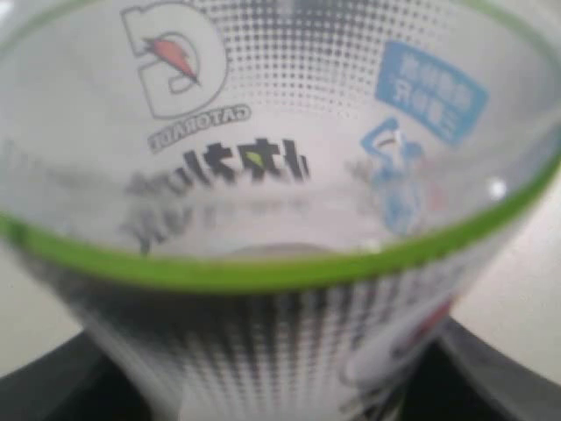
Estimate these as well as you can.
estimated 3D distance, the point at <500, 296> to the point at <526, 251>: 1.5 inches.
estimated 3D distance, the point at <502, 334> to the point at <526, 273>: 1.7 inches.
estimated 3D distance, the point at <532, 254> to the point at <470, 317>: 2.4 inches.
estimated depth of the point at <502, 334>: 7.8 inches.
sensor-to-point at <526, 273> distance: 8.9 inches.
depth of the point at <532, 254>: 9.3 inches.
